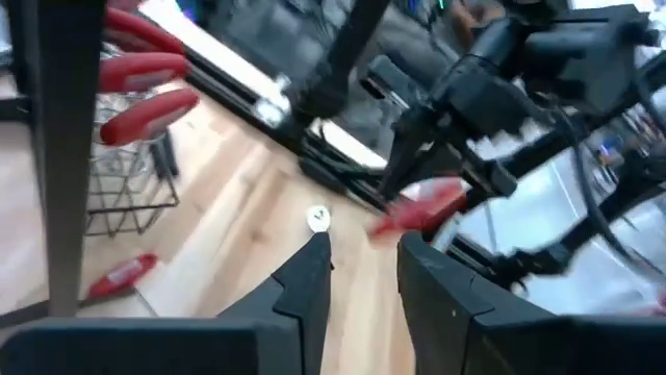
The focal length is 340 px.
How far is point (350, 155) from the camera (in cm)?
74.3
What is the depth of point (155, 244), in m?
0.425
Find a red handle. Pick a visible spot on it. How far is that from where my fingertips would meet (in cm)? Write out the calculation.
Where the fingertips would meet: pixel (366, 249), depth ≈ 11.0 cm
Red handle: pixel (147, 119), depth ≈ 19.3 cm
Ahead = object depth − fingertip depth = 19.3 − 11.0 = 8.3 cm
Right of the fingertips ≈ -11.8 cm
Down from the fingertips ≈ -6.0 cm
Total distance = √(ahead² + right² + down²) = √(8.3² + (-11.8)² + (-6.0)²) = 15.6 cm
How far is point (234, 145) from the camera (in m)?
0.596
